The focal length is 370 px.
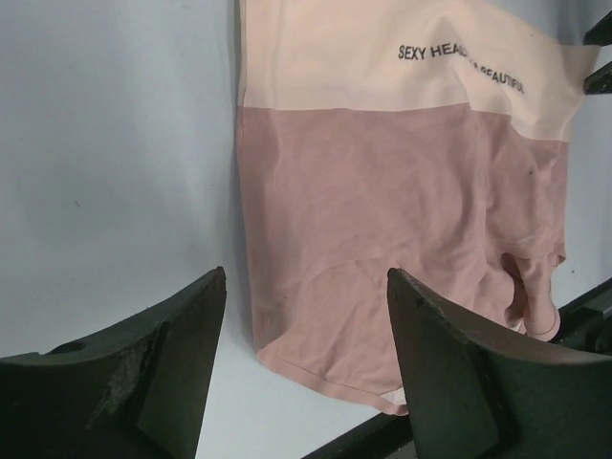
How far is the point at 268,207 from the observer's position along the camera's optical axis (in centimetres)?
18.8

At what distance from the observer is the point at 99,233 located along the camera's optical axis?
154mm

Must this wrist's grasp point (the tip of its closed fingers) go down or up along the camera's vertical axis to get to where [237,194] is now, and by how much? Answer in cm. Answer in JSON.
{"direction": "up", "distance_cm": 3.6}

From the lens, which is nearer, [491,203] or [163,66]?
[163,66]

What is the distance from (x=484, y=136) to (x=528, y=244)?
0.273 ft

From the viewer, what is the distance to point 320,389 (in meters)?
0.225

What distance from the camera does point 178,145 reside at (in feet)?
0.536

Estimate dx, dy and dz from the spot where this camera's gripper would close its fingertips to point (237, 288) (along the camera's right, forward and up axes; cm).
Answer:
(-3.4, 3.9, -1.0)

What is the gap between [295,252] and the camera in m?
0.201

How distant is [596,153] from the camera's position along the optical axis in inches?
13.42

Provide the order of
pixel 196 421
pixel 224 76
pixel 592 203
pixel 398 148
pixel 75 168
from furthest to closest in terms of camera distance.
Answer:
pixel 592 203
pixel 398 148
pixel 224 76
pixel 75 168
pixel 196 421

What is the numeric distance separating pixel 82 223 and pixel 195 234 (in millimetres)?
46

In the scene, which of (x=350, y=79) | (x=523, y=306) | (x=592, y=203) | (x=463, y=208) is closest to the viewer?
(x=350, y=79)

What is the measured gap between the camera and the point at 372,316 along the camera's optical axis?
0.774 feet

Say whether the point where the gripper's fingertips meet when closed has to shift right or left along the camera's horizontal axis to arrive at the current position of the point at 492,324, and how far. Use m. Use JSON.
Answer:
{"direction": "right", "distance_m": 0.046}

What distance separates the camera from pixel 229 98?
171mm

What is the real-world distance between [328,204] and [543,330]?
21.1 cm

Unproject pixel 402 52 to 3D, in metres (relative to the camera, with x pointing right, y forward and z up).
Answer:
(0.053, 0.213, 0.103)

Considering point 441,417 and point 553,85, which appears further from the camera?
point 553,85

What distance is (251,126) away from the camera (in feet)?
0.582

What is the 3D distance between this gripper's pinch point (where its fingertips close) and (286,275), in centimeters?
5.2

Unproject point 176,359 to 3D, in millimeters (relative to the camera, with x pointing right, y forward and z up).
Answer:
(-34, 95, -32)

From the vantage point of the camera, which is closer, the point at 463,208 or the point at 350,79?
the point at 350,79

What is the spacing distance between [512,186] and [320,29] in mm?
170

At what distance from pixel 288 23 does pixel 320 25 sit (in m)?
0.018

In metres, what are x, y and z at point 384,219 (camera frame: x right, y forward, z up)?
(0.046, 0.227, 0.008)

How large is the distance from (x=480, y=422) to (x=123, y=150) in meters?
0.154
